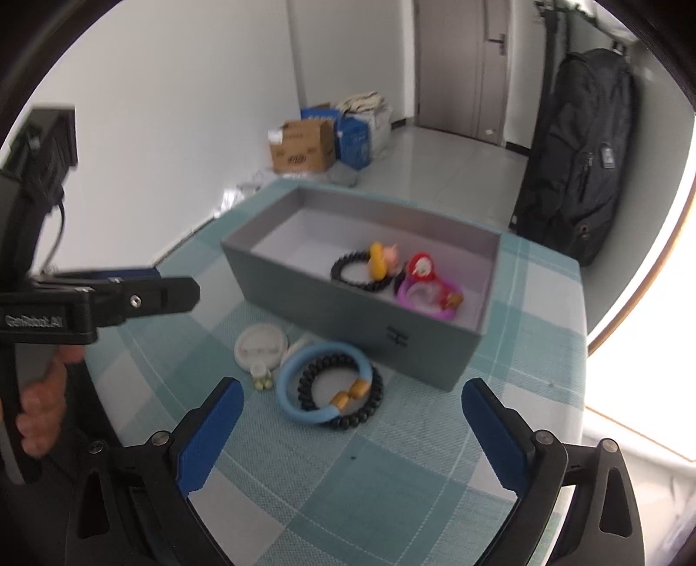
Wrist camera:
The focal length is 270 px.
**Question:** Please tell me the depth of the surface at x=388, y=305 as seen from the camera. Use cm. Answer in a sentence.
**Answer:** From where the picture was taken, the surface at x=388, y=305 is about 12.8 centimetres away.

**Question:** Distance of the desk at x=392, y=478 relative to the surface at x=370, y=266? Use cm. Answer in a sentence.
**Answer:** distance from the surface at x=370, y=266 to the desk at x=392, y=478 is roughly 15.0 centimetres

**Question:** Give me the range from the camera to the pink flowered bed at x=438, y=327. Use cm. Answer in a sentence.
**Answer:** I can't find the pink flowered bed in this picture.

